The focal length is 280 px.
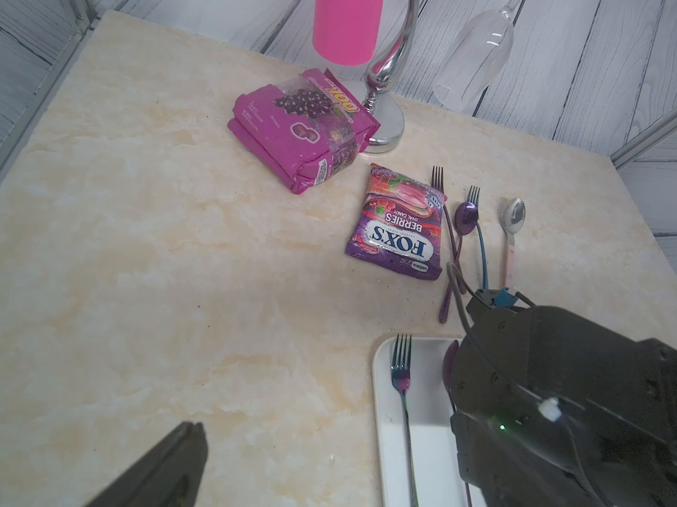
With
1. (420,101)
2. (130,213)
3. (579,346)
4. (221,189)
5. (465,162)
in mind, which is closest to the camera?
(579,346)

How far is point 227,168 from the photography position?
0.37m

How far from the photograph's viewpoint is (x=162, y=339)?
26.2 centimetres

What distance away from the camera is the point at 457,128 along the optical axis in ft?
1.91

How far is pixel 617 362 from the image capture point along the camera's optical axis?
0.11 m

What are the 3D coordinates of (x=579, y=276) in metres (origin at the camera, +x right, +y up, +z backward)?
(0.410, -0.037, -0.503)

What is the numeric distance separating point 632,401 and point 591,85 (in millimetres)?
751

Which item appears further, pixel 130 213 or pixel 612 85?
pixel 612 85

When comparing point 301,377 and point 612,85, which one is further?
point 612,85

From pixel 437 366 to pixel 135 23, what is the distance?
0.63 meters

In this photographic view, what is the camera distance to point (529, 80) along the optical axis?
59.4cm

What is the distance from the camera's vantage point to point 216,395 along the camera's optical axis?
10.08 inches

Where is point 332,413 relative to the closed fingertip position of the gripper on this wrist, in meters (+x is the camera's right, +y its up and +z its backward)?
(-0.002, -0.098, -0.188)

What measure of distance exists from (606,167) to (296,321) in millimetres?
840

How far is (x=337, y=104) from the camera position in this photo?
1.271ft

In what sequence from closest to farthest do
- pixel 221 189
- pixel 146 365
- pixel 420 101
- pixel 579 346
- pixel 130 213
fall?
pixel 579 346 → pixel 146 365 → pixel 130 213 → pixel 221 189 → pixel 420 101

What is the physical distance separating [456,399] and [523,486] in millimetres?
91

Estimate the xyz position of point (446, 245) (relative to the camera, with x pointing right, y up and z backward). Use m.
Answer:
(0.160, 0.010, -0.432)

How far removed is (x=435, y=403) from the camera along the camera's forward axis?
1.043 ft

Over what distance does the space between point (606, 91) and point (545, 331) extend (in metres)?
0.77

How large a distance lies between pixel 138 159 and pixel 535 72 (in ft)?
2.33

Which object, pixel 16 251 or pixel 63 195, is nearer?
pixel 16 251

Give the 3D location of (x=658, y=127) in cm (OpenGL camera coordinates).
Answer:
(71.0, 26.4, -67.4)

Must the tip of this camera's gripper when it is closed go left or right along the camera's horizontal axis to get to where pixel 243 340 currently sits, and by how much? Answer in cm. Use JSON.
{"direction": "left", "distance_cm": 9.4}

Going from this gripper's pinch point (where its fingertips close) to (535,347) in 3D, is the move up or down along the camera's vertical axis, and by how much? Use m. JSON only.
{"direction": "up", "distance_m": 0.018}

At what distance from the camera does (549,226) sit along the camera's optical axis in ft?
1.76

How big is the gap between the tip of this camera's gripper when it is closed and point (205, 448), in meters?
0.04
